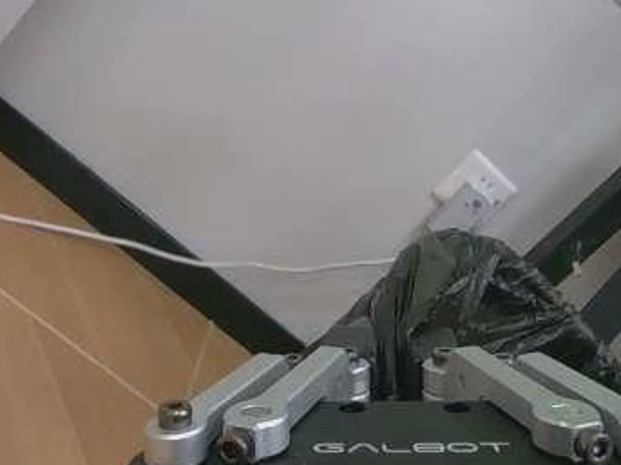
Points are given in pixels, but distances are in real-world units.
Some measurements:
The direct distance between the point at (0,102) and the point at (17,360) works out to 15.1 inches.
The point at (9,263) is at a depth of 32.9 inches.
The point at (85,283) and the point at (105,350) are 4.1 inches apart.
